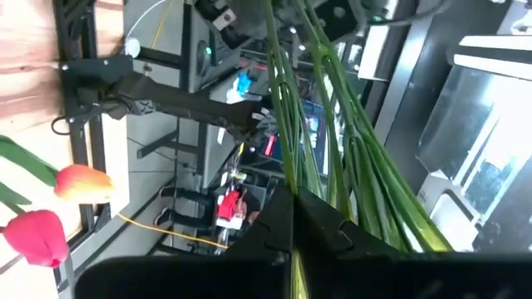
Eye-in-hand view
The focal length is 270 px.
Q: What is the maximum extent of the red tulip located at [34, 233]? Tell me briefly.
A: At full length, the red tulip located at [34, 233] measures close to 1.8 inches.
